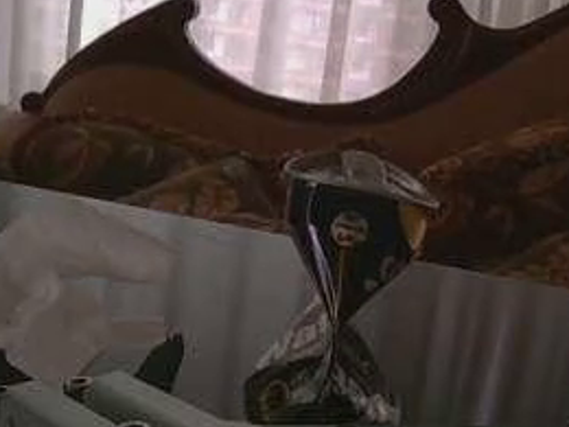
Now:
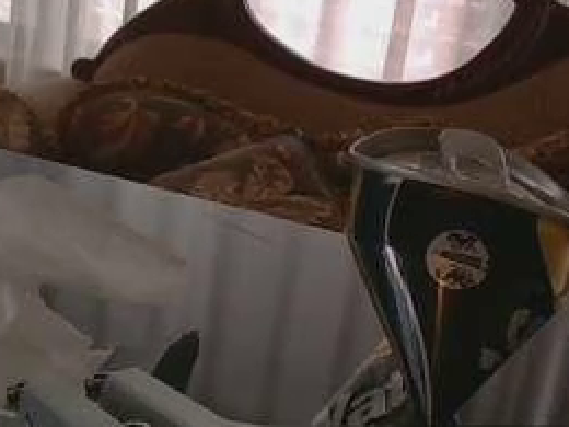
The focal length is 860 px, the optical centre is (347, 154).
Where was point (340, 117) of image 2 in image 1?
[281, 138]
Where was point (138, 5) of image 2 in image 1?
[82, 38]
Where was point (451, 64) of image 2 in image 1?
[385, 82]
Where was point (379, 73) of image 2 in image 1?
[317, 94]
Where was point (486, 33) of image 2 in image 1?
[416, 52]
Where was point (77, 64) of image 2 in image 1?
[26, 98]
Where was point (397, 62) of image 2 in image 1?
[333, 82]
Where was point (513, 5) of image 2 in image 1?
[437, 27]
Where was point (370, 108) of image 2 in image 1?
[310, 128]
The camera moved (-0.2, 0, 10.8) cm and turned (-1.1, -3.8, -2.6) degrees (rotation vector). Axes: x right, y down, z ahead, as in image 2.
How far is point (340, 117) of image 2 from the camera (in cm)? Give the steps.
Same point in image 1: (281, 138)
Lens distortion: small
Corrected for the turn = (281, 138) rotated by (1.1, 3.8, 2.6) degrees = (339, 120)
Disparity in y = 120 − 117 = 3 px, too small to triangulate
Depth by eye ≈ 161.8 cm
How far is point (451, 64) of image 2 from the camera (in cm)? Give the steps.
Same point in image 1: (385, 82)
Lens distortion: small
Corrected for the turn = (385, 82) rotated by (1.1, 3.8, 2.6) degrees = (446, 68)
Disparity in x = 446 − 451 = -5 px, too small to triangulate
Depth by eye ≈ 217.0 cm
